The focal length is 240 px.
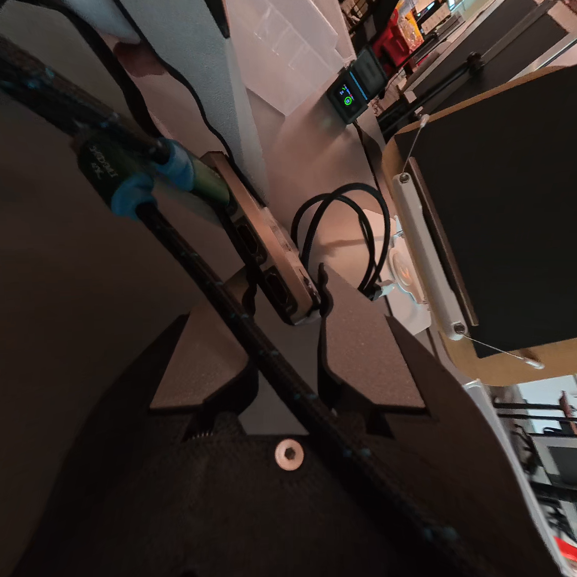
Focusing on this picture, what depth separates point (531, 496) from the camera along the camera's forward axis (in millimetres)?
230

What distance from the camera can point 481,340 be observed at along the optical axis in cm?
27.0

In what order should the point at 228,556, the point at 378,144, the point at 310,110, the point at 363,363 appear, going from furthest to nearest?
1. the point at 378,144
2. the point at 310,110
3. the point at 363,363
4. the point at 228,556

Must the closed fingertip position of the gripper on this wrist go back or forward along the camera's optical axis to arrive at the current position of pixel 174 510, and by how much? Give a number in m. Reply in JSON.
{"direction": "back", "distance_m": 0.111}

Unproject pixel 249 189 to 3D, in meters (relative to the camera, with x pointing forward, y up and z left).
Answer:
(0.119, 0.049, 0.019)

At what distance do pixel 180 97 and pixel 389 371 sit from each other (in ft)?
0.902

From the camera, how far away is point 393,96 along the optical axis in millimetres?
3702

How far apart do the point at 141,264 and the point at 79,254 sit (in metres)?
0.030

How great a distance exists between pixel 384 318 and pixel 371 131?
2.221 feet

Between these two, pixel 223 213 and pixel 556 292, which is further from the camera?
pixel 556 292

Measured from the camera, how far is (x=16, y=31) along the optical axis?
0.262ft

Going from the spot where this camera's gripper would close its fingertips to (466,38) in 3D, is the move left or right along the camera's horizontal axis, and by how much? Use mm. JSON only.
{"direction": "right", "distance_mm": 477}

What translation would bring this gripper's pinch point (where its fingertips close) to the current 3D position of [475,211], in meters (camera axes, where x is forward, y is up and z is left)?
(0.131, 0.076, -0.219)

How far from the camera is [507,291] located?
26.9cm

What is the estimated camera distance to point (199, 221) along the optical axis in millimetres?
192

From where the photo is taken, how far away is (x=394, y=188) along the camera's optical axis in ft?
1.025

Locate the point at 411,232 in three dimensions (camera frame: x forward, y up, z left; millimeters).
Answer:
(302, 70, -154)

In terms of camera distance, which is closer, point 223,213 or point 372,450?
point 372,450

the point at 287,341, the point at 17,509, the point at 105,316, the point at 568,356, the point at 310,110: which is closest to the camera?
the point at 17,509

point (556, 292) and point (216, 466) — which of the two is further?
point (556, 292)

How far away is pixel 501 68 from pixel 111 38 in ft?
2.766

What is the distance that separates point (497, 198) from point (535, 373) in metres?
0.201

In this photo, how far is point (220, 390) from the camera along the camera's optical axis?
0.216 ft

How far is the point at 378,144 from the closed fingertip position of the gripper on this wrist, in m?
0.627

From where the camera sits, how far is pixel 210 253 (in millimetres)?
190

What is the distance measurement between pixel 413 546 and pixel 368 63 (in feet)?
2.085

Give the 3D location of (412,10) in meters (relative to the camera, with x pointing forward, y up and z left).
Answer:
(3.327, 3.818, -1.708)
